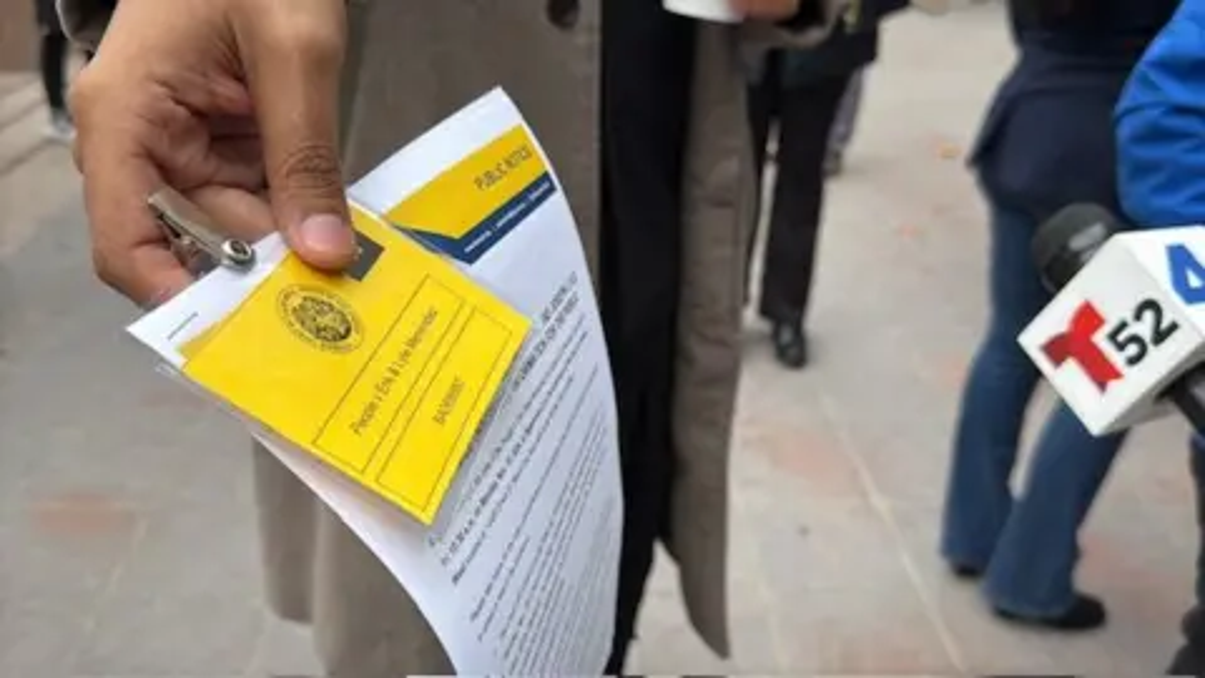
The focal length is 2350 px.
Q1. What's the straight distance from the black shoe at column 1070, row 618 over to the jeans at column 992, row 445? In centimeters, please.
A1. 37.2

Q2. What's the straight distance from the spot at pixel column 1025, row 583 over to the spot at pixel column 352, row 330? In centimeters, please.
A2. 294.3

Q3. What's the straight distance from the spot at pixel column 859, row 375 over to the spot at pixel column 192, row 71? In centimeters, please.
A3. 423.9

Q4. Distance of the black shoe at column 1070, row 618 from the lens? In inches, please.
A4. 180.6

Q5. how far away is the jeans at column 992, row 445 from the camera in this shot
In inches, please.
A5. 184.0

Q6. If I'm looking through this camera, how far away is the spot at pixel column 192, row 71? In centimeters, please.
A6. 191.0

